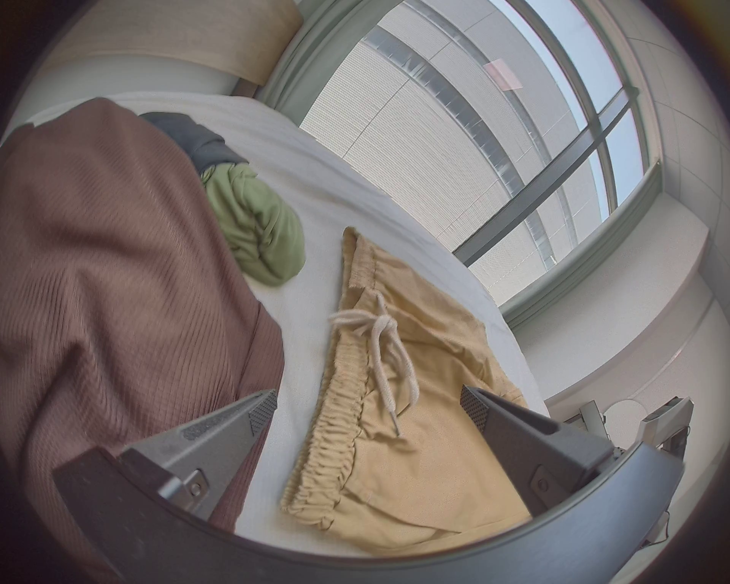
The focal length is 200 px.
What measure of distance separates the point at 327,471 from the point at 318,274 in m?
0.17

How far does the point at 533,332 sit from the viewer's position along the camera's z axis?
155.6 cm

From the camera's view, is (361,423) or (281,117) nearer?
(361,423)

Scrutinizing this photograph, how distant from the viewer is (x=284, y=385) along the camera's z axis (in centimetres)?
12.0

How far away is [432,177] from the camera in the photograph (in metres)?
1.06

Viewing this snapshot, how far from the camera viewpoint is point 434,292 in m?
0.32

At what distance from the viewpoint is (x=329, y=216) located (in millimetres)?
309

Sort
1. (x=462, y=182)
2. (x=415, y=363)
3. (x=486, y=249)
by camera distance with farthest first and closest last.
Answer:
(x=486, y=249) > (x=462, y=182) > (x=415, y=363)

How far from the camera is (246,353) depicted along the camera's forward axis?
0.11m

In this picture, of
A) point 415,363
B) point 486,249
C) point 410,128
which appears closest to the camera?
point 415,363

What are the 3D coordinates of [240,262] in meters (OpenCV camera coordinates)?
(-0.104, -0.025, 0.149)

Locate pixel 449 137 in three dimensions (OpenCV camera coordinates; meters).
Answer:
(0.488, -0.887, 0.890)

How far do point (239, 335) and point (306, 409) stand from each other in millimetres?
66

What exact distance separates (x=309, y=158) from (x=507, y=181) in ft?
4.39

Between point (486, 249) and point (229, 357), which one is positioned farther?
point (486, 249)

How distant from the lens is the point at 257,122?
1.322 ft

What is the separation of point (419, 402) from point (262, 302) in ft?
0.58

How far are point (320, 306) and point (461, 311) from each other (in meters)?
0.32

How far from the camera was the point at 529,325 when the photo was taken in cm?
160.9

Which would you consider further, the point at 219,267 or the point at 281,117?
the point at 281,117

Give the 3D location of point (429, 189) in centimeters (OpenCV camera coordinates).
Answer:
(40.6, -64.3, 110.9)

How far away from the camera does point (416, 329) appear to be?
0.21 meters

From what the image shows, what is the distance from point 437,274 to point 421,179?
0.83 metres
